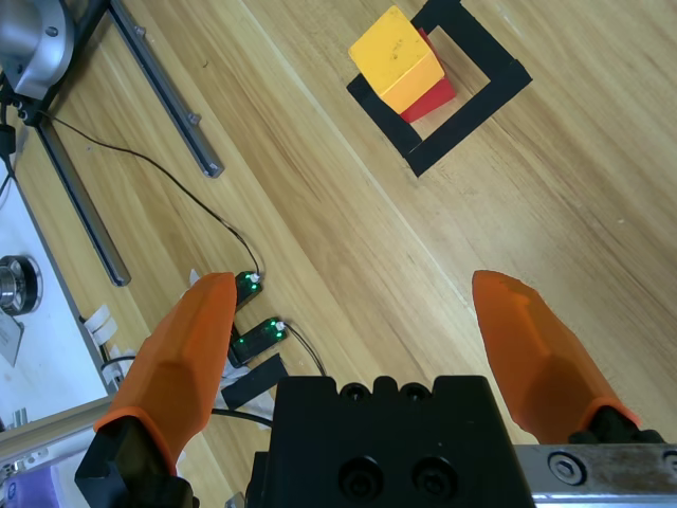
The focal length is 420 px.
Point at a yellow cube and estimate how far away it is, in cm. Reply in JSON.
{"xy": [391, 55], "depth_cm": 24.7}
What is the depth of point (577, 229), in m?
0.275
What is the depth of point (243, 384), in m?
0.412
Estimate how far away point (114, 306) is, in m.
0.505
